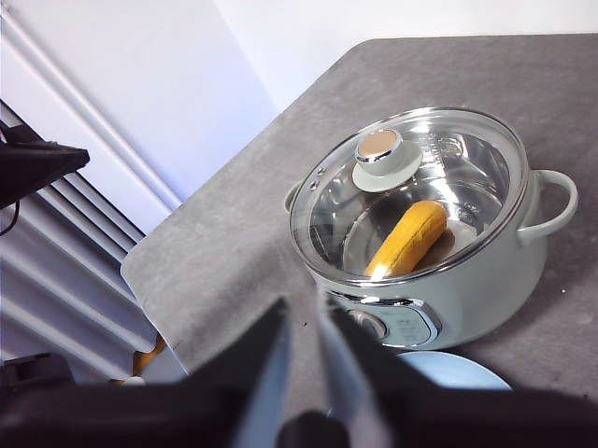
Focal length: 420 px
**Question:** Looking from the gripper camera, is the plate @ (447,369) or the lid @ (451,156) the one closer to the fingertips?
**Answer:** The plate.

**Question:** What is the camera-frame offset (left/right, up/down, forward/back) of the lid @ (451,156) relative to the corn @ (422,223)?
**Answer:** Right by 42 millimeters; up by 76 millimeters; forward by 36 millimeters.

